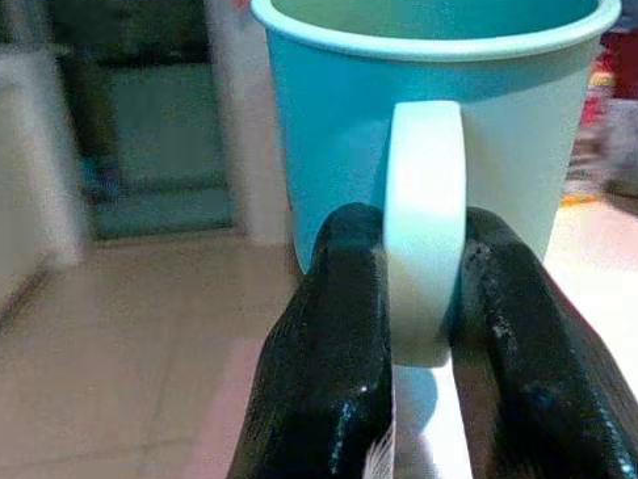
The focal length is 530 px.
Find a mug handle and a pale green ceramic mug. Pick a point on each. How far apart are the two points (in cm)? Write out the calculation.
Mug handle: pixel (424, 230), depth ~ 7.7 cm
Pale green ceramic mug: pixel (429, 71), depth ~ 9.5 cm
Gap across the image ~ 2.7 cm
Depth gap = 9.5 - 7.7 = 1.8 cm
Total distance = sqrt(gap across the image**2 + depth gap**2) = sqrt(2.7**2 + 1.8**2) = 3.2 cm
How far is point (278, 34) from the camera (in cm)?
11.0
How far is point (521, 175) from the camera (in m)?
0.117
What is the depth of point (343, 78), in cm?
10.2
